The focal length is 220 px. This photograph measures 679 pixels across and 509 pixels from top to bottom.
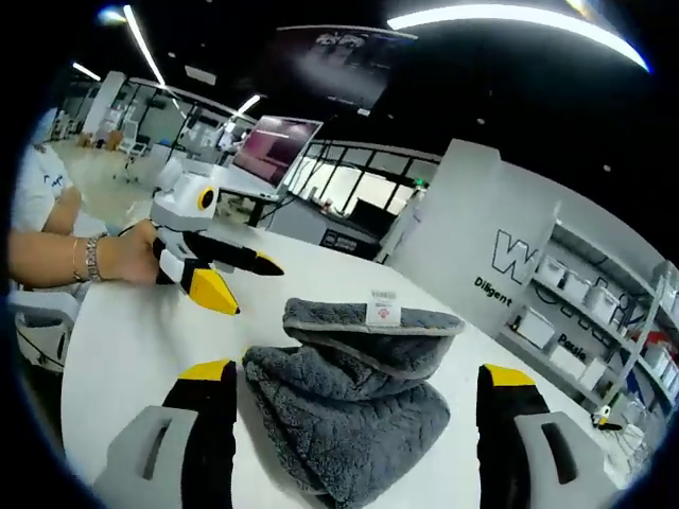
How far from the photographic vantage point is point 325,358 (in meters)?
0.18

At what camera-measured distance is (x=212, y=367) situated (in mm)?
84

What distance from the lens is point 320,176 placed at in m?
5.44

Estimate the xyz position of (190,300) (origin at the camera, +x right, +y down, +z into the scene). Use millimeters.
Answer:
(-216, 48, 237)

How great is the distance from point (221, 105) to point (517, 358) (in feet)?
22.30

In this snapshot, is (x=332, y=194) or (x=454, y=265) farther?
(x=332, y=194)

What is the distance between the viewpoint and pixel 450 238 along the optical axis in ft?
8.56

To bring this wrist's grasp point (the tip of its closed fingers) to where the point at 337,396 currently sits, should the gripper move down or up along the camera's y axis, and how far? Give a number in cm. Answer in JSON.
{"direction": "down", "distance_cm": 5.0}

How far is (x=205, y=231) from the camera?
0.24 meters

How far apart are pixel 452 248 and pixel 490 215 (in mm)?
655

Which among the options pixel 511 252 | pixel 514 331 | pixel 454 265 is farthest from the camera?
pixel 454 265

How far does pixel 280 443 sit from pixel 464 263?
2.77 m

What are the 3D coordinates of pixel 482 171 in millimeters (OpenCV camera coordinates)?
(1672, -1213, 2402)

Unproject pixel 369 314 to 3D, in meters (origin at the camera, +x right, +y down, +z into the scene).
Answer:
(0.014, 0.043, 0.190)

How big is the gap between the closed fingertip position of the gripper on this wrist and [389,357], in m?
0.05

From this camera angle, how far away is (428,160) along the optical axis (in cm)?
364.3

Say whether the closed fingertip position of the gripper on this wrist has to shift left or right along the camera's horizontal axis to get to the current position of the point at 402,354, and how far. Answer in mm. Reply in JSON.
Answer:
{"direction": "right", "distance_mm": 28}

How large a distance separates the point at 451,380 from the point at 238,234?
2.019ft

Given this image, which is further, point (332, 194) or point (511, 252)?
point (332, 194)

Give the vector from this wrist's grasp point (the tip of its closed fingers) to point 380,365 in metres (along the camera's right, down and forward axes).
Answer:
(0.011, 0.029, 0.045)

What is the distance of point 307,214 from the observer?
2436 mm

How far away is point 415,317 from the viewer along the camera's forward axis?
0.609ft

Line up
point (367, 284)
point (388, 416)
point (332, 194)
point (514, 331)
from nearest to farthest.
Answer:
1. point (388, 416)
2. point (367, 284)
3. point (514, 331)
4. point (332, 194)

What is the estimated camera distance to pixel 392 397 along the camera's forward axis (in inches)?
7.67

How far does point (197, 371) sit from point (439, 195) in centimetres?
305.5

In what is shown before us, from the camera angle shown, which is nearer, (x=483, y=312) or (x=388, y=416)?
(x=388, y=416)

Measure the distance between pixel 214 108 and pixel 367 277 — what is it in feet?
20.23
